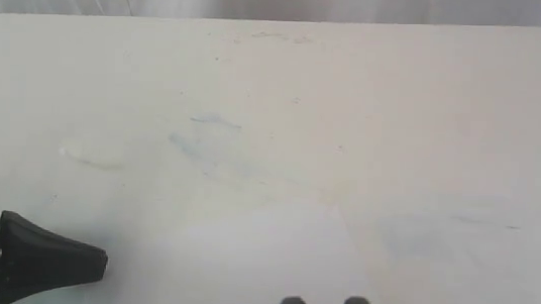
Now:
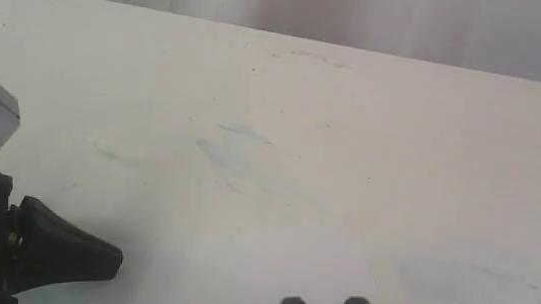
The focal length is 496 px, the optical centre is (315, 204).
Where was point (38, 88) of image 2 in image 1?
[10, 108]
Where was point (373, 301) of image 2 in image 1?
[355, 265]
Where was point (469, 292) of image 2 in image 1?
[448, 243]
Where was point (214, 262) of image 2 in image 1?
[197, 249]
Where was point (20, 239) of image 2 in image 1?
[0, 251]
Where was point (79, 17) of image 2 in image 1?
[41, 33]
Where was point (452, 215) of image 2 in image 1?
[425, 171]
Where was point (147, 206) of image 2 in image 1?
[127, 206]
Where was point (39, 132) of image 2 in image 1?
[16, 150]
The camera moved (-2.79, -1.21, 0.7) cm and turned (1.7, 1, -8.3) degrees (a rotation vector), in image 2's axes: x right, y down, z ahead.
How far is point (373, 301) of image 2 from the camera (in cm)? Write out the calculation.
In image 1: (355, 265)
Lens distortion: small
Without the rotation = (355, 265) rotated by (-1.7, -1, 8.3) degrees = (336, 284)
Disparity in x = 336 − 373 = -37 px
Pixels from centre = 336 − 315 = 21 px
Depth = (focal length × move right − pixels from centre × move ahead) ÷ disparity = (496 × (-2.79) − 21 × 0.7) ÷ (-37) = (-1383.84 − 14.7) ÷ (-37) = -1398.54 ÷ (-37) = 37.8 cm
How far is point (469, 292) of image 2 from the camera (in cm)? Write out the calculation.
In image 1: (448, 243)
Lens distortion: small
Without the rotation = (448, 243) rotated by (-1.7, -1, 8.3) degrees = (431, 276)
Disparity in x = 431 − 469 = -38 px
Pixels from centre = 431 − 315 = 116 px
Depth = (focal length × move right − pixels from centre × move ahead) ÷ disparity = (496 × (-2.79) − 116 × 0.7) ÷ (-38) = (-1383.84 − 81.2) ÷ (-38) = -1465.04 ÷ (-38) = 38.6 cm
